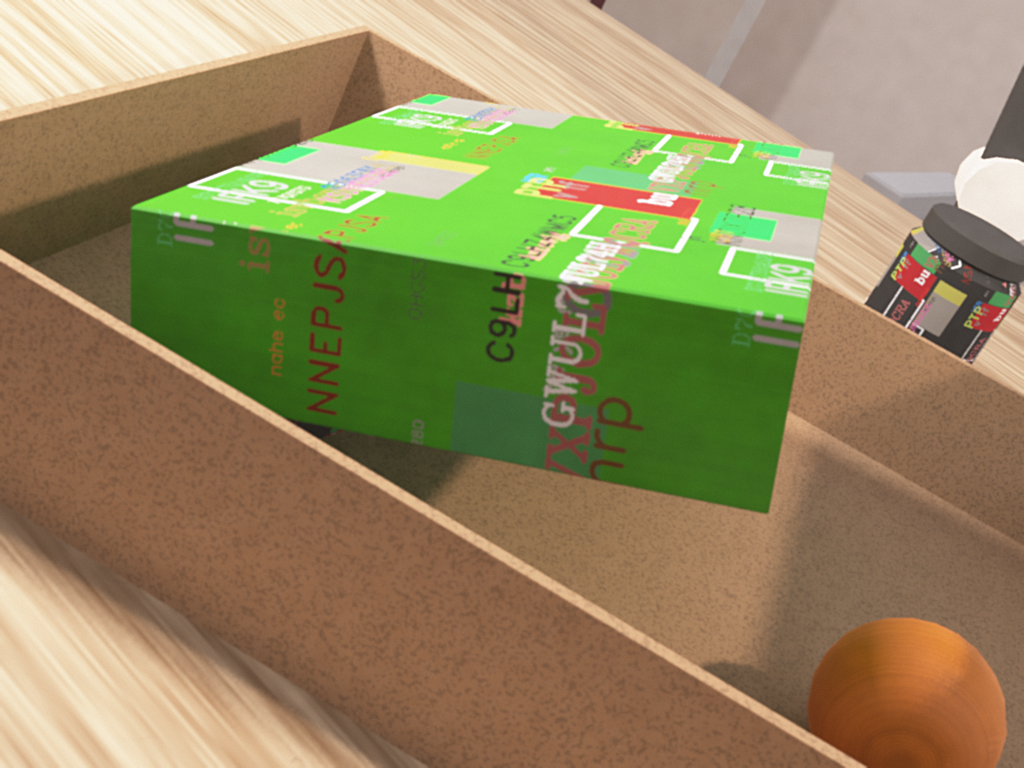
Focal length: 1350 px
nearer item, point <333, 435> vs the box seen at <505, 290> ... The box seen at <505, 290>.
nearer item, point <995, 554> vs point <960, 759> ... Point <960, 759>.
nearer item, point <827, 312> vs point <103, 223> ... Point <103, 223>.
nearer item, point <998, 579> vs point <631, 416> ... Point <631, 416>.
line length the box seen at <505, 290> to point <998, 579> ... 40.6 centimetres.
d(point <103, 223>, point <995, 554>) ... 47.3 centimetres.
